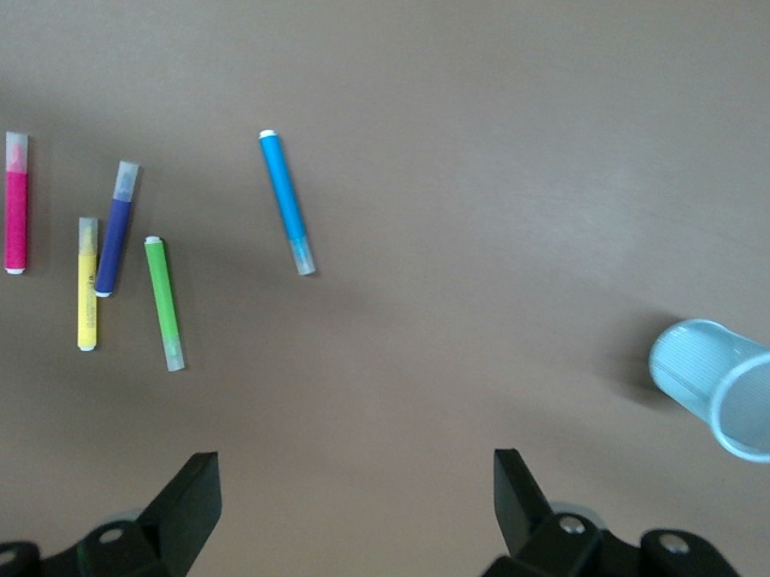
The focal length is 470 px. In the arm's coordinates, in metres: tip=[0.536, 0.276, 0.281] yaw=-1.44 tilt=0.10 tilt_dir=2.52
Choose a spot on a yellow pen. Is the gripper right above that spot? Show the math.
Yellow pen: at (87, 225)
Spot straight below the gripper: (393, 296)
Offset right in the image ≈ -0.288 m
Offset up in the image ≈ 0.071 m
Image right, in the arm's axes = (cos(yaw), sin(yaw)) = (cos(-1.44), sin(-1.44)) = (0.130, -0.991)
Image up, in the arm's axes = (-sin(yaw), cos(yaw)) = (0.991, 0.130)
Move = offset right × image right + offset up × image up = -0.288 × (0.130, -0.991) + 0.071 × (0.991, 0.130) = (0.033, 0.295) m
New position = tip + move = (0.536, 0.276) + (0.033, 0.295) = (0.569, 0.571) m
Distance to move = √(0.033² + 0.295²) = 0.297 m
Lined up (within 0.02 m)? 0.297 ≥ 0.02, so no
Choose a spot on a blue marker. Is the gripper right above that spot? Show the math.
Blue marker: at (268, 138)
Spot straight below the gripper: (393, 296)
Offset right in the image ≈ -0.108 m
Offset up in the image ≈ 0.145 m
Image right, in the arm's axes = (cos(yaw), sin(yaw)) = (cos(-1.44), sin(-1.44)) = (0.130, -0.991)
Image up, in the arm's axes = (-sin(yaw), cos(yaw)) = (0.991, 0.130)
Move = offset right × image right + offset up × image up = -0.108 × (0.130, -0.991) + 0.145 × (0.991, 0.130) = (0.130, 0.126) m
New position = tip + move = (0.536, 0.276) + (0.130, 0.126) = (0.666, 0.402) m
Distance to move = √(0.130² + 0.126²) = 0.181 m
Lined up (within 0.02 m)? 0.181 ≥ 0.02, so no
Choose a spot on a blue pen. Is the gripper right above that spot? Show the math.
Blue pen: at (126, 171)
Spot straight below the gripper: (393, 296)
Offset right in the image ≈ -0.242 m
Offset up in the image ≈ 0.120 m
Image right, in the arm's axes = (cos(yaw), sin(yaw)) = (cos(-1.44), sin(-1.44)) = (0.130, -0.991)
Image up, in the arm's axes = (-sin(yaw), cos(yaw)) = (0.991, 0.130)
Move = offset right × image right + offset up × image up = -0.242 × (0.130, -0.991) + 0.120 × (0.991, 0.130) = (0.087, 0.255) m
New position = tip + move = (0.536, 0.276) + (0.087, 0.255) = (0.623, 0.531) m
Distance to move = √(0.087² + 0.255²) = 0.269 m
Lined up (within 0.02 m)? 0.269 ≥ 0.02, so no
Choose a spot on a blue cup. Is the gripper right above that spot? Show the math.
Blue cup: at (706, 367)
Spot straight below the gripper: (393, 296)
Offset right in the image ≈ 0.255 m
Offset up in the image ≈ -0.044 m
Image right, in the arm's axes = (cos(yaw), sin(yaw)) = (cos(-1.44), sin(-1.44)) = (0.130, -0.991)
Image up, in the arm's axes = (-sin(yaw), cos(yaw)) = (0.991, 0.130)
Move = offset right × image right + offset up × image up = 0.255 × (0.130, -0.991) + (-0.044) × (0.991, 0.130) = (-0.010, -0.258) m
New position = tip + move = (0.536, 0.276) + (-0.010, -0.258) = (0.526, 0.018) m
Distance to move = √((-0.010)² + (-0.258)²) = 0.258 m
Lined up (within 0.02 m)? 0.258 ≥ 0.02, so no
